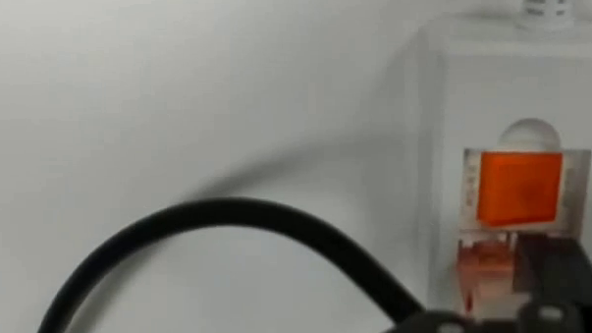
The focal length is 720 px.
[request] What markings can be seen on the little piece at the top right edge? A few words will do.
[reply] Short dark slits in rows
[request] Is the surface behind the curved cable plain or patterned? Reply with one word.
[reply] Plain
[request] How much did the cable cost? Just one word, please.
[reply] Unknown
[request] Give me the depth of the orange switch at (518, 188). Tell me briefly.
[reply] It's 17.9cm away.
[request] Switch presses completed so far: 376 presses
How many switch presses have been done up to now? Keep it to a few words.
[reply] 376 presses
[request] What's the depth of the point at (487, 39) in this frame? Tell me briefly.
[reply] 17.4cm, roughly.
